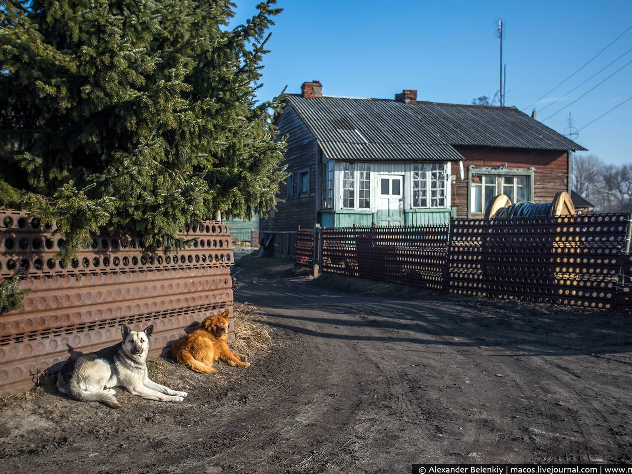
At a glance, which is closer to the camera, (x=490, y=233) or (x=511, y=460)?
(x=511, y=460)

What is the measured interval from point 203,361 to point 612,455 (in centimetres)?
429

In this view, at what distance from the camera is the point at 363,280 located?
1621cm

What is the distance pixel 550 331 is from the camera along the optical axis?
27.3 ft

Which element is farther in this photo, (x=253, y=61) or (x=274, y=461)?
(x=253, y=61)

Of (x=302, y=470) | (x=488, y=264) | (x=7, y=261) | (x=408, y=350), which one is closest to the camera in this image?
(x=302, y=470)

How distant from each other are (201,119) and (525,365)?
5.28 meters

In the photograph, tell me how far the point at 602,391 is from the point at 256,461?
3933mm

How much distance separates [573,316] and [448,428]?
609 cm

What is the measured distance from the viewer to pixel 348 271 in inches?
682

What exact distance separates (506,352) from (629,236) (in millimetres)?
4167

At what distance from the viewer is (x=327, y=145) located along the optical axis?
2219cm

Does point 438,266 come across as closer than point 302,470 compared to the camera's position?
No

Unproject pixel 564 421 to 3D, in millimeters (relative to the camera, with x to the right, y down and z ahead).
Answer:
(2270, 1686, 4393)

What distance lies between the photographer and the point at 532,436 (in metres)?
4.07

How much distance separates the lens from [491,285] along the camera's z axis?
11.4 metres

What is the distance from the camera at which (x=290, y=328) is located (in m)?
9.00

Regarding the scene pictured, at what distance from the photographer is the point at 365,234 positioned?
16621 mm

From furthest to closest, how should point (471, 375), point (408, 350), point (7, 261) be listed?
point (408, 350) > point (471, 375) > point (7, 261)

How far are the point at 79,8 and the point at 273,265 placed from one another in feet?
58.0

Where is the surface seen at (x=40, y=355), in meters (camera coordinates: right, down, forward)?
(-2.69, 1.16, 4.67)

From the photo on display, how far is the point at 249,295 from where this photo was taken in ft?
44.4

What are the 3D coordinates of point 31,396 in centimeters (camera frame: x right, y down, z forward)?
(-264, 148, 443)
